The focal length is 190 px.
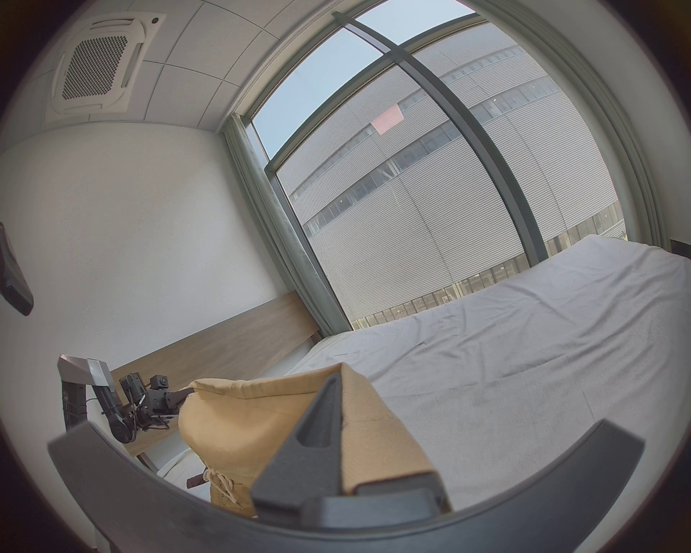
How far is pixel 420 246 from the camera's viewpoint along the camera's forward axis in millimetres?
1154

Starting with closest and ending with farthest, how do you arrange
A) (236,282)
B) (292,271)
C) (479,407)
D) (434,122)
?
(479,407) → (434,122) → (236,282) → (292,271)

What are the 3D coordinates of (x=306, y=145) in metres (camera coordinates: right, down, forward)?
(-0.335, -1.134, 1.381)

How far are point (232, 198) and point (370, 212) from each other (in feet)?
4.09

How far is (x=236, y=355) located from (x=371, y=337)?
2.673ft

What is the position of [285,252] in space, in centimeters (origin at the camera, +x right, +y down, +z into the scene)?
(-47.9, -19.9, 144.5)

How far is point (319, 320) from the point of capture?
1.49m

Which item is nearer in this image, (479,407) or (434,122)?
(479,407)

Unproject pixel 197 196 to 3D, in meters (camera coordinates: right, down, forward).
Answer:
(-1.196, -0.652, 1.194)

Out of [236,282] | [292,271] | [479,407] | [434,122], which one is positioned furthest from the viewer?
[292,271]

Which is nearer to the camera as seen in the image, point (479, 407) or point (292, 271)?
point (479, 407)

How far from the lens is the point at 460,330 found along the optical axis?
641mm

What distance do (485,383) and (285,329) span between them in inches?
48.39

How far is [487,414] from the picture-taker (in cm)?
27.1

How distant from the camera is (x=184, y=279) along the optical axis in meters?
0.96

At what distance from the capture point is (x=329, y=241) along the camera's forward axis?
4.881 ft

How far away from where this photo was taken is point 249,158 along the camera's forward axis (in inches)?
55.23

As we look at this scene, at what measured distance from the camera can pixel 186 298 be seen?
92.6 cm

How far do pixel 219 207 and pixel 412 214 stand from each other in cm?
152.0

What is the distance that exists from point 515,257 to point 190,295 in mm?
2005

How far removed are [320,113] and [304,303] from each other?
155.5cm

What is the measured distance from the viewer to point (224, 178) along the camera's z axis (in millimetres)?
1449

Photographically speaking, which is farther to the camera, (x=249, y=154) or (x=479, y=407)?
(x=249, y=154)
